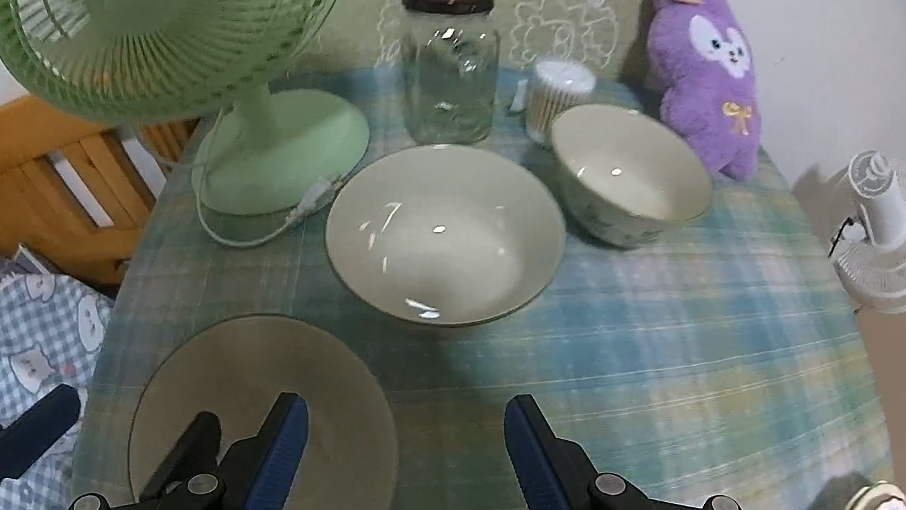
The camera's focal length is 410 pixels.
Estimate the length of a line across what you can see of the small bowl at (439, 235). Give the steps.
Actual span ≈ 12.6 cm
Edge pixels: (326, 235), (564, 235)
Span in pixels = 564 - 326 = 238 px
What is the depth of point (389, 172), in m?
0.242
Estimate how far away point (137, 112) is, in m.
0.193
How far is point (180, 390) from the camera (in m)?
0.172
